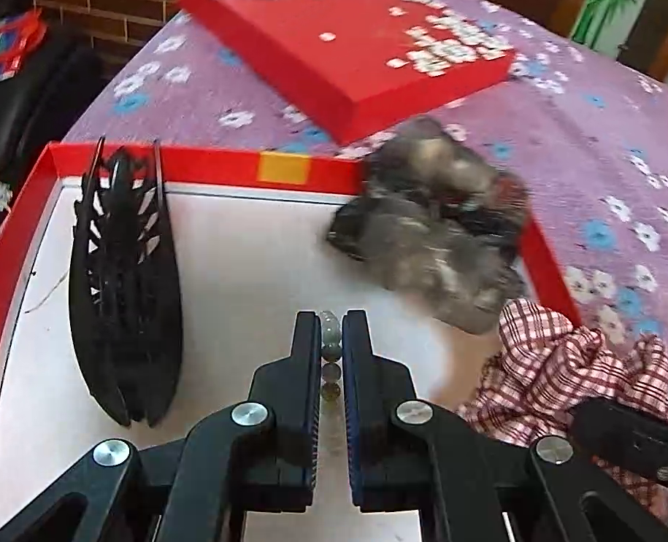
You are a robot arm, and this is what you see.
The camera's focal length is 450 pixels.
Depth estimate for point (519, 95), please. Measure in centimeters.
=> It's about 37.9 cm away.
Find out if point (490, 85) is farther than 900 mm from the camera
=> No
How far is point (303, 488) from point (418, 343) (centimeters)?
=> About 13.2 cm.
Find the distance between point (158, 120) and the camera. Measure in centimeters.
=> It's 25.9 cm away.
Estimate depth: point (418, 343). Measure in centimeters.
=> Roughly 19.7 cm.
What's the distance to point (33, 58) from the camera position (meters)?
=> Point (33, 58) sits about 0.606 m away.
